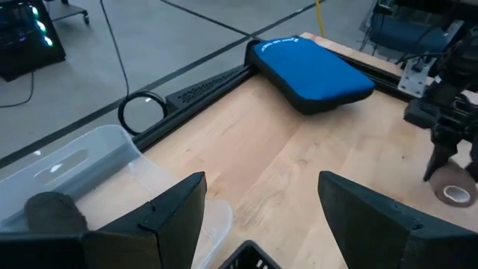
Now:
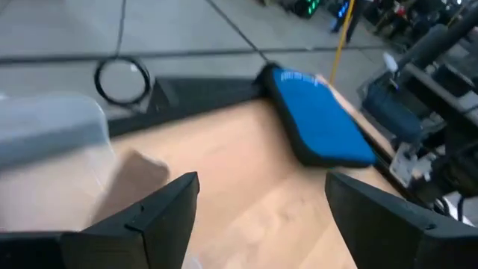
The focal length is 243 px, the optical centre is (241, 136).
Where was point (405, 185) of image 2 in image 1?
[419, 96]
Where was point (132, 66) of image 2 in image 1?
[146, 98]
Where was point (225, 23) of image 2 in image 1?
[210, 24]
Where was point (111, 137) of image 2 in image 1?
[141, 150]
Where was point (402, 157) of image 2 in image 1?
[410, 72]
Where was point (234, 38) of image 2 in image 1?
[226, 34]
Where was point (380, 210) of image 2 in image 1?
on the gripper
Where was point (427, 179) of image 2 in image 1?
[439, 82]
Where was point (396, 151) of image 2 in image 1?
[403, 69]
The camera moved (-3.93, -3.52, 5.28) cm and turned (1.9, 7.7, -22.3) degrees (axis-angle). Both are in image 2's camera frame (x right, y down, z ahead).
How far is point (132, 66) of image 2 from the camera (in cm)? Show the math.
Same point in image 1: (146, 98)
Lens distortion: small
Corrected for the turn = (146, 98) rotated by (-1.9, -7.7, 22.3) degrees = (129, 63)
Disparity in x = 129 - 132 = -3 px, too small to triangulate
Depth: about 159.5 cm
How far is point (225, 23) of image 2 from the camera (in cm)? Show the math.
Same point in image 1: (210, 24)
Lens distortion: small
Corrected for the turn = (210, 24) rotated by (-1.9, -7.7, 22.3) degrees = (221, 22)
Disparity in x = 221 - 225 = -4 px, too small to triangulate
Depth: about 279.6 cm
